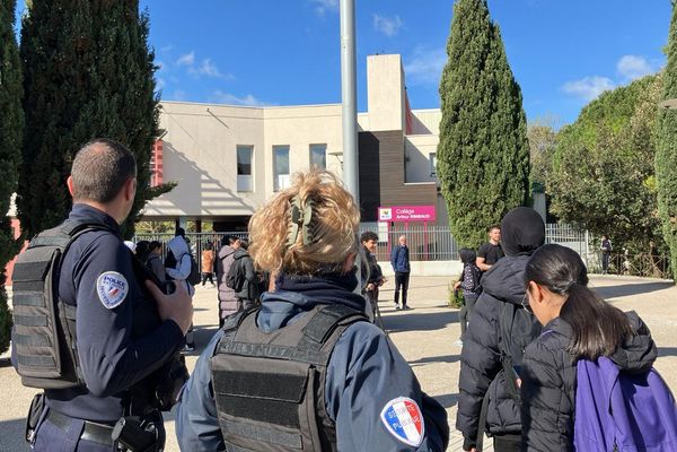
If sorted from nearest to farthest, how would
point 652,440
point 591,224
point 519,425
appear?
point 652,440 < point 519,425 < point 591,224

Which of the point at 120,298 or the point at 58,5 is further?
the point at 58,5

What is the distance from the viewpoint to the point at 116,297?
2.21 m

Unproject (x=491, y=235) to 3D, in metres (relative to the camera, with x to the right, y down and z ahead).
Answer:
(2.51, 0.16, 9.98)

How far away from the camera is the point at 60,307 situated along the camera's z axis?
2350 millimetres

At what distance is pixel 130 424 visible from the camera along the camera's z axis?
231cm

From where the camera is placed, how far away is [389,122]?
3088 centimetres

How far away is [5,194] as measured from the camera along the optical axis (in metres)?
7.82

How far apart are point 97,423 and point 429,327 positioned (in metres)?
10.3

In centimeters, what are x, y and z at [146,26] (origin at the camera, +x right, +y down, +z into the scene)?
(-298, -309, 945)

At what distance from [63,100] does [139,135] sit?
112cm

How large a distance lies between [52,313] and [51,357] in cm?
17

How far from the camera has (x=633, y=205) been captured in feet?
77.4

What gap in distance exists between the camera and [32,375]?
241cm

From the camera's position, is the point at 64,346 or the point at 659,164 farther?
the point at 659,164

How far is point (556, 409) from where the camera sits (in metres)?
2.33

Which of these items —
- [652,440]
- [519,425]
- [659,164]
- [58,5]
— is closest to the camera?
[652,440]

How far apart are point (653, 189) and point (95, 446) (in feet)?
82.1

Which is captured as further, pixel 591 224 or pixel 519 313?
pixel 591 224

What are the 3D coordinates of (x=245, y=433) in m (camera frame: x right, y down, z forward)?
(-0.26, 0.57, 1.67)

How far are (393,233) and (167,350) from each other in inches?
1044

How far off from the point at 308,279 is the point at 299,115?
2910cm

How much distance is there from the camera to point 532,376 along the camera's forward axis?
7.91 ft
